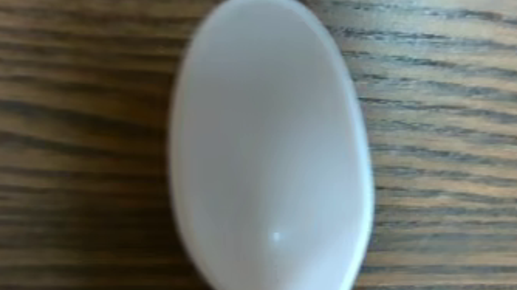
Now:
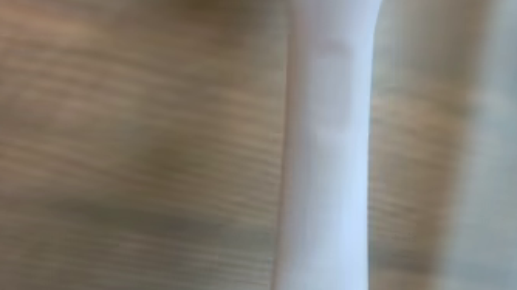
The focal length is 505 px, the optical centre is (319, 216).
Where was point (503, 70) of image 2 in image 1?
out of view
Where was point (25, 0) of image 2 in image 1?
out of view
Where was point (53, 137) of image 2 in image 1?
out of view
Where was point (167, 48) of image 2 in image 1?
out of view
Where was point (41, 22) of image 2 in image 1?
out of view
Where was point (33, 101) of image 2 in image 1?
out of view
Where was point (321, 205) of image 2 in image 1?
moved
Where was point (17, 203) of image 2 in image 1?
out of view
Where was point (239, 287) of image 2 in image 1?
out of view
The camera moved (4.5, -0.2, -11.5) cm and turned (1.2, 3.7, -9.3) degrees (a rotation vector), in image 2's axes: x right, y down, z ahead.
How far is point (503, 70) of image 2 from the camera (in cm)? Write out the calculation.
Match in image 1: out of view, so can't triangulate
Depth ≈ 20.4 cm
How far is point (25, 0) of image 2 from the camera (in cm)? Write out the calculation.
Match in image 1: out of view, so can't triangulate
Depth ≈ 18.1 cm
